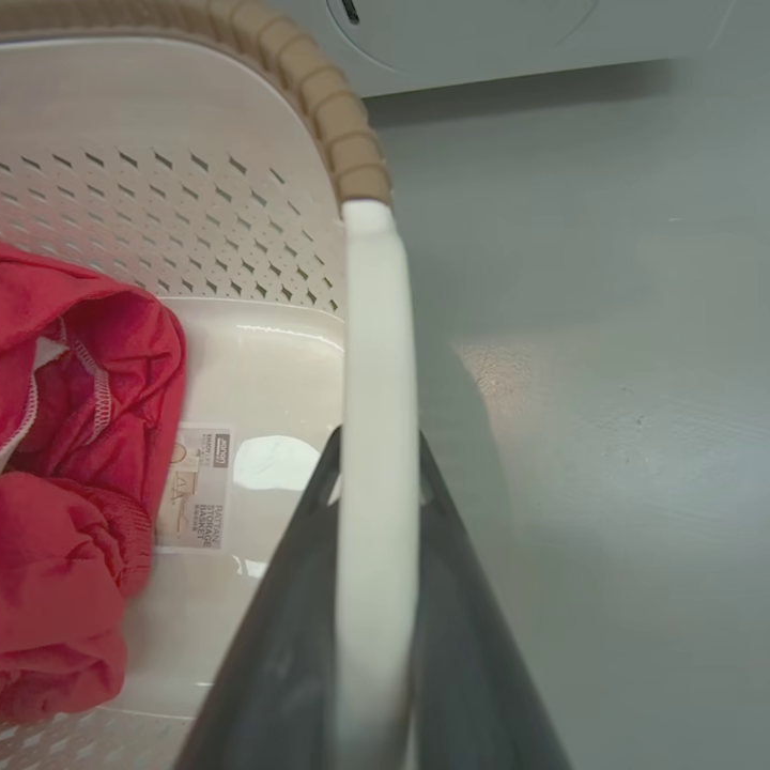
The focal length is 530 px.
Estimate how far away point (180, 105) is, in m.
0.16
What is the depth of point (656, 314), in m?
0.24
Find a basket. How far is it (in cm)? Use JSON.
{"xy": [131, 135], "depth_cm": 17.2}
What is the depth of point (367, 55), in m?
0.24
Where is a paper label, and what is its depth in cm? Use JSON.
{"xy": [193, 514], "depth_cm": 23.7}
